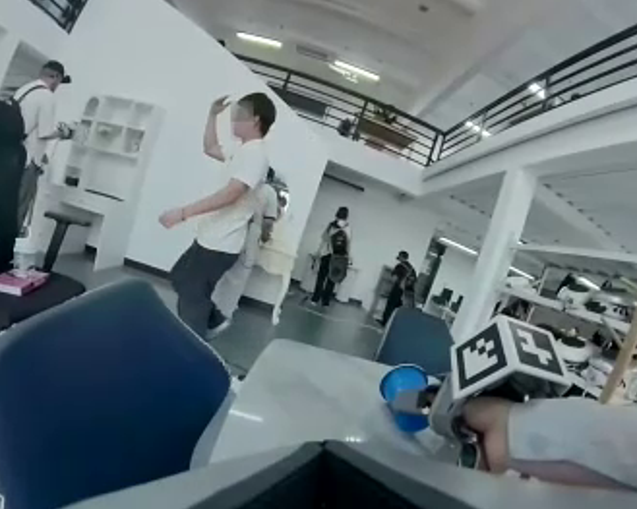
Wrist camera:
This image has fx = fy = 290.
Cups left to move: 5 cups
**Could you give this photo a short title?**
People in a bright white workshop

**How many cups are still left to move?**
5 cups

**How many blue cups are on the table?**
One

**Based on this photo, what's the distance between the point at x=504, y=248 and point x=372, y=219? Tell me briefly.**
They're about 10 feet apart.

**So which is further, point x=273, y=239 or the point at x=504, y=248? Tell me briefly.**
Point x=273, y=239.

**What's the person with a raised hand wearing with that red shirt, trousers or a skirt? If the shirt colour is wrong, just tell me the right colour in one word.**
White

